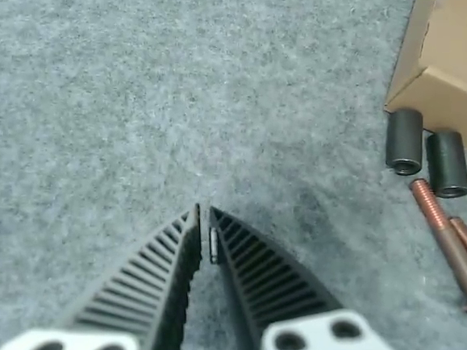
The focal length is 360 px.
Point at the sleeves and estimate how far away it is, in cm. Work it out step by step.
Position in the image: (448, 164)
Edges: (441, 130), (451, 198)
Size in pixels = √((451 - 441)² + (198 - 130)²) = 69 px
Real size ≈ 3.8 cm
Distance from the camera = focal length × real size / size in pixels = 360 × 3.8 / 69 = 19.8 cm
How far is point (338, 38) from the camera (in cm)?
23.9
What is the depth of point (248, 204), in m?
0.18
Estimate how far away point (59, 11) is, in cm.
21.9
